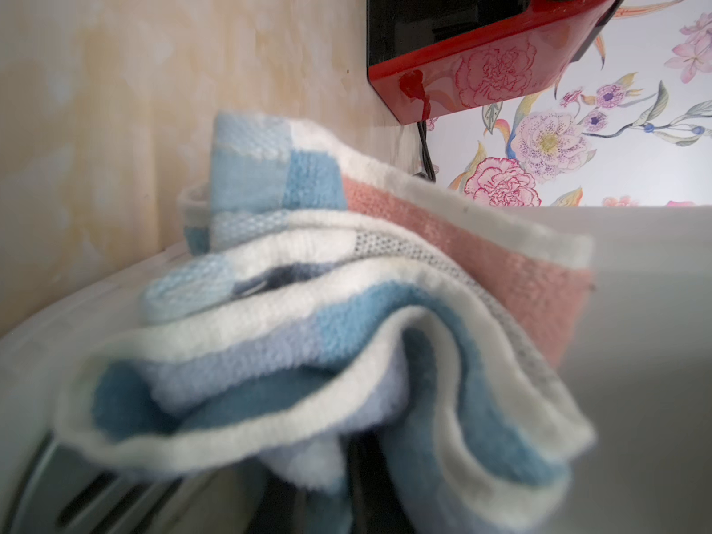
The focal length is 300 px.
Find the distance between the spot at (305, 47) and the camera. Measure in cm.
About 17.4cm from the camera.

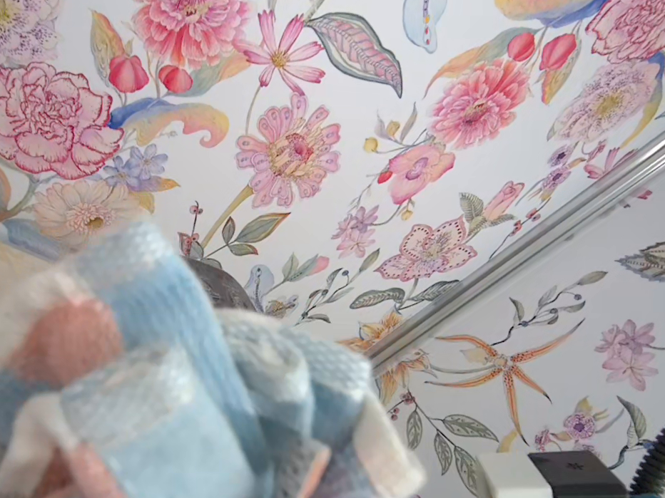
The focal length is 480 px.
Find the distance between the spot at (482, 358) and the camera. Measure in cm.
About 95.2cm from the camera.

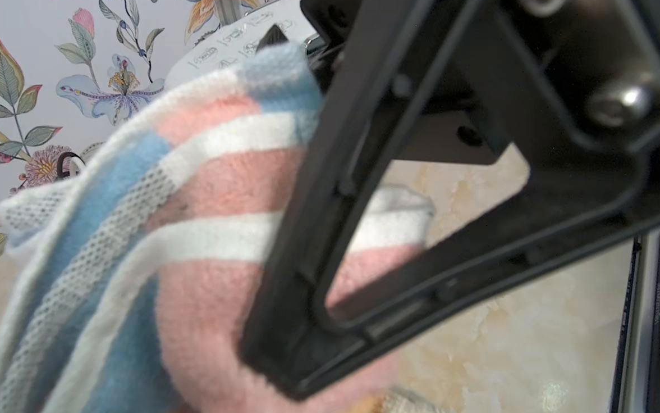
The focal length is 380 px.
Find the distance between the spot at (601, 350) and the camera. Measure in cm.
About 39.2cm from the camera.

